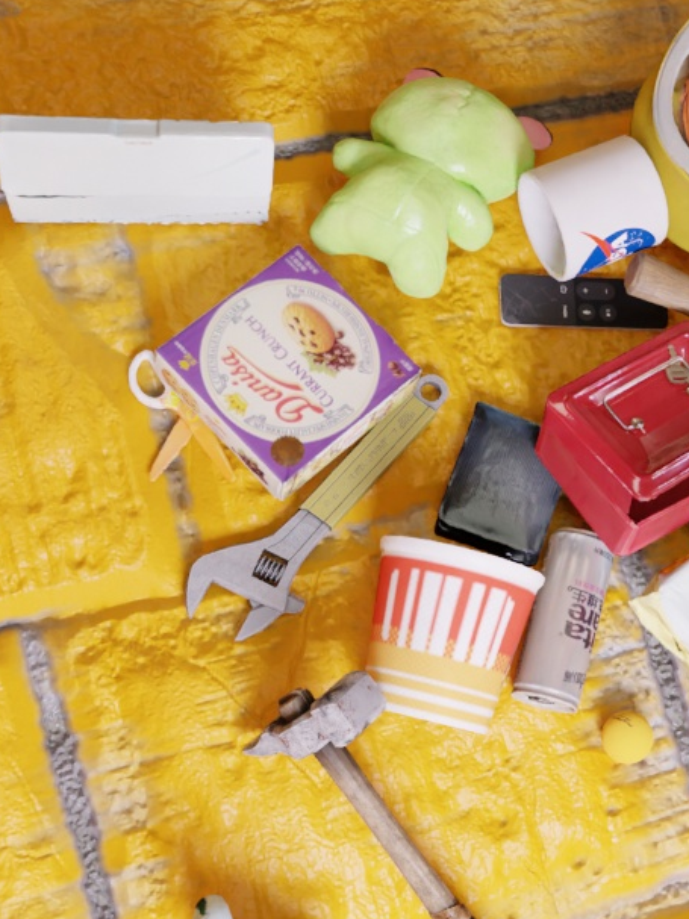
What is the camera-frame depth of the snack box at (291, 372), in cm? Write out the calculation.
Opposite edges: (145, 406), (310, 255)
Physical size across the view ≈ 17.2 cm
Apparent size = √((310 - 145)² + (406 - 255)²) = 224 px
Focal length ≈ 1390 px
Depth = focal length × physical size / apparent size = 1390 × 17.2 / 224 = 106.7 cm
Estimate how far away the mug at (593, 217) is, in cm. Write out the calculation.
Opposite edges: (526, 233), (660, 180)
Physical size across the view ≈ 11.8 cm
Apparent size = √((660 - 526)² + (233 - 180)²) = 144 px
Depth = focal length × physical size / apparent size = 1390 × 11.8 / 144 = 113.9 cm
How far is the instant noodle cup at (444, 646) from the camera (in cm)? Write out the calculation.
Opposite edges: (467, 547), (423, 720)
Physical size across the view ≈ 13.1 cm
Apparent size = √((467 - 423)² + (720 - 547)²) = 179 px
Depth = focal length × physical size / apparent size = 1390 × 13.1 / 179 = 101.7 cm
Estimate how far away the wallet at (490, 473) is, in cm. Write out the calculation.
Opposite edges: (525, 418), (480, 550)
Physical size across the view ≈ 11.1 cm
Apparent size = √((525 - 480)² + (550 - 418)²) = 139 px
Depth = focal length × physical size / apparent size = 1390 × 11.1 / 139 = 111.0 cm
